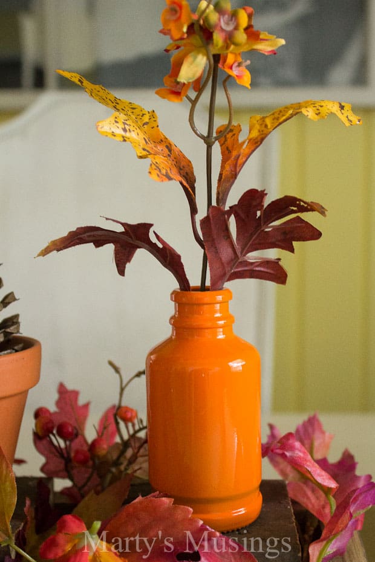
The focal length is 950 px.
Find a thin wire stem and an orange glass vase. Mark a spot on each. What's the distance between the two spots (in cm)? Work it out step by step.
Thin wire stem: pixel (209, 152), depth ≈ 52.9 cm
Orange glass vase: pixel (205, 414), depth ≈ 53.4 cm
Difference in the image plane ≈ 14.7 cm
Depth difference = 53.4 - 52.9 = 0.5 cm
Distance = √(difference in the image plane² + depth difference²) = √(14.7² + 0.5²) = 14.7 cm
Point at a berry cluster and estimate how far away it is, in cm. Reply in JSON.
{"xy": [92, 452], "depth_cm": 64.8}
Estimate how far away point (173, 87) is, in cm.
53.4
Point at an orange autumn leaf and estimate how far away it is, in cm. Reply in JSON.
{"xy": [262, 131], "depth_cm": 54.0}
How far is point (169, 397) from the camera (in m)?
0.54
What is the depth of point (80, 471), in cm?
66.1
